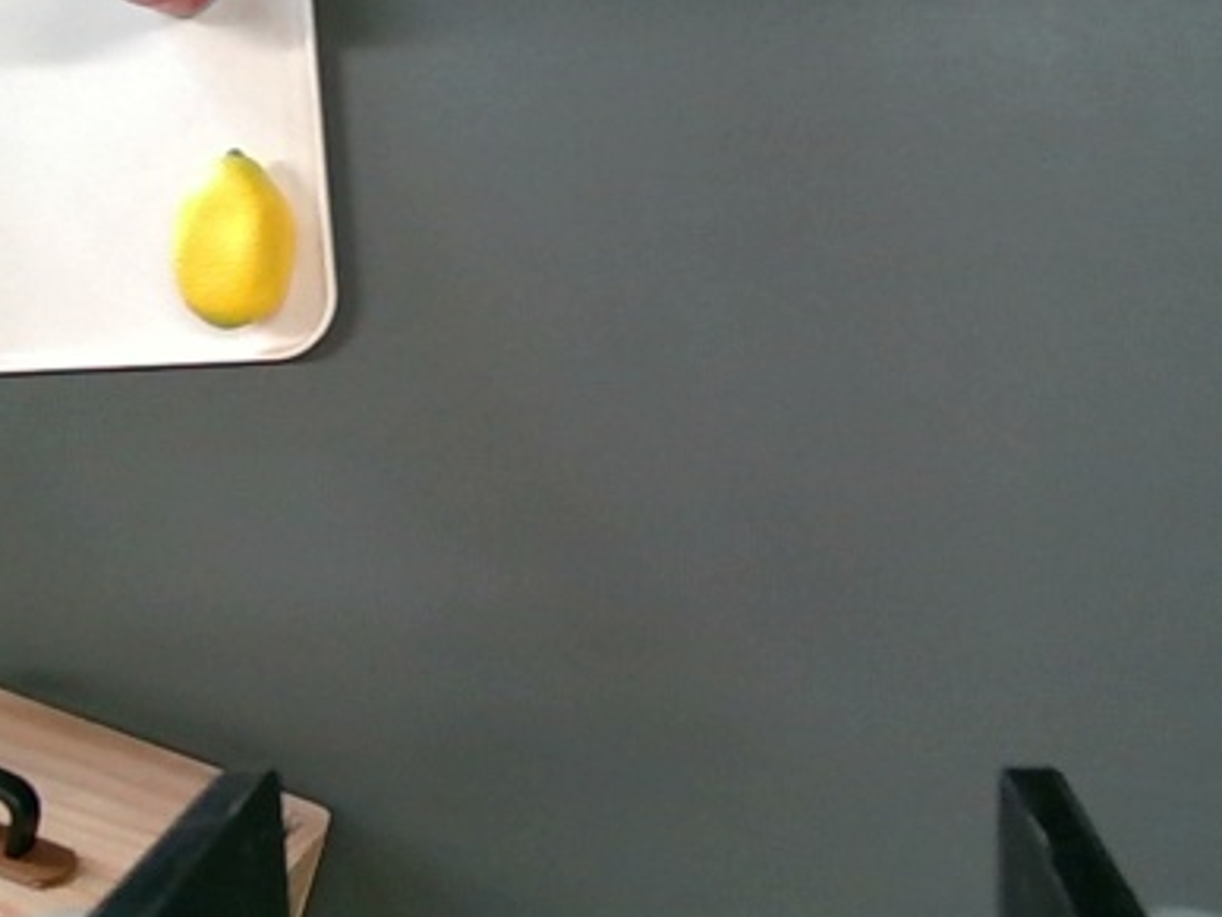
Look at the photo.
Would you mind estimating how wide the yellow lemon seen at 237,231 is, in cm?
It's about 5.5 cm across.

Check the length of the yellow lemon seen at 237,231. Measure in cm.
It's about 8.7 cm long.

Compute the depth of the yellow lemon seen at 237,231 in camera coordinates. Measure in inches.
I'd estimate 22.9 in.

